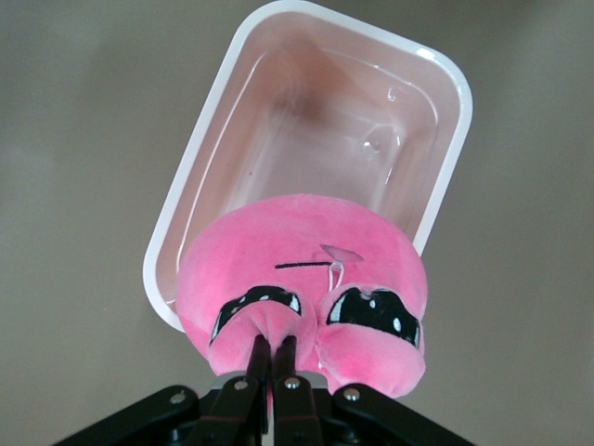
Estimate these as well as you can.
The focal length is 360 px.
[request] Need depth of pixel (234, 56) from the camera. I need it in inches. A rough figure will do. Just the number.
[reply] 13
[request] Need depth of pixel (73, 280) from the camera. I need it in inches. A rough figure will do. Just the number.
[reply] 19
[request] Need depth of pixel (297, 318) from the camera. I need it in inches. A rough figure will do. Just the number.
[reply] 8
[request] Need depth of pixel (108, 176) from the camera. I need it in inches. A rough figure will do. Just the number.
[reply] 19
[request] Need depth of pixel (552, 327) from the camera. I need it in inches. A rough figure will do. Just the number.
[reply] 18
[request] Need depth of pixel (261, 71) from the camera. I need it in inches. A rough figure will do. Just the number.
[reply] 16
